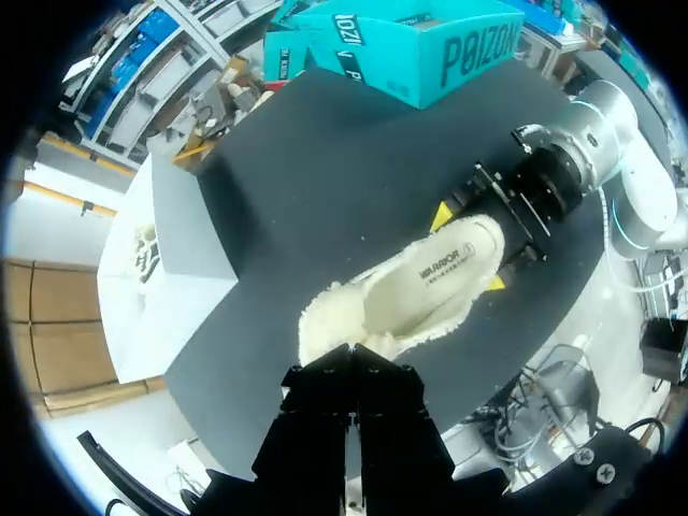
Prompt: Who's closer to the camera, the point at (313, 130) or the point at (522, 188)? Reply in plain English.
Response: The point at (522, 188) is the nearer one.

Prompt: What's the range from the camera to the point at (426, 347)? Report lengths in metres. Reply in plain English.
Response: About 0.257 meters.

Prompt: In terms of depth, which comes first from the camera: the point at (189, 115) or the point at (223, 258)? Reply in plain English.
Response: It's the point at (223, 258).

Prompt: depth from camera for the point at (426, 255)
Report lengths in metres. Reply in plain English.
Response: 0.248 meters, roughly.

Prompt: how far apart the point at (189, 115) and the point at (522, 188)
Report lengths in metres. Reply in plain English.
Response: My estimate is 2.130 meters.

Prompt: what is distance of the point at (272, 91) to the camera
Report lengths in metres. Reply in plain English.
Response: Close to 1.050 meters.

